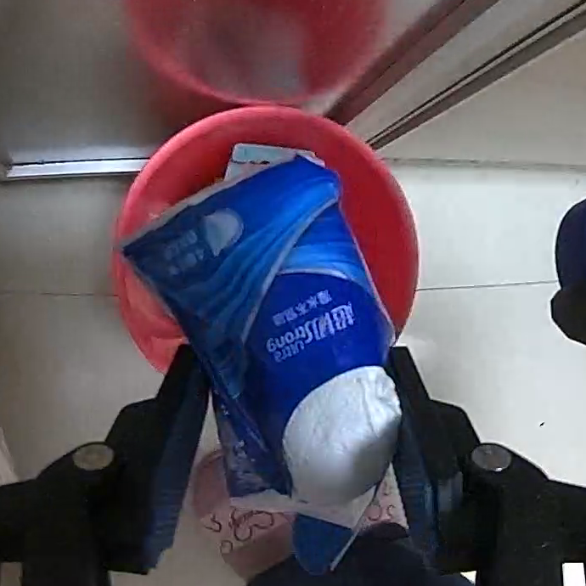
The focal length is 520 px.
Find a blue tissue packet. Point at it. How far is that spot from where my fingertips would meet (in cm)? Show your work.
Where the fingertips would meet: pixel (287, 357), depth ≈ 13.1 cm
Blue tissue packet: pixel (257, 267), depth ≈ 10.2 cm
Ahead = object depth - fingertip depth = 10.2 - 13.1 = -2.9 cm
Right of the fingertips ≈ -0.6 cm
Down from the fingertips ≈ -2.6 cm
Total distance = √(ahead² + right² + down²) = √((-2.9)² + (-0.6)² + (-2.6)²) = 3.9 cm
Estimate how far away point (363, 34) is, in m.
0.251
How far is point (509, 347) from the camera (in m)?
0.655
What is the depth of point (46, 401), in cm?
50.0
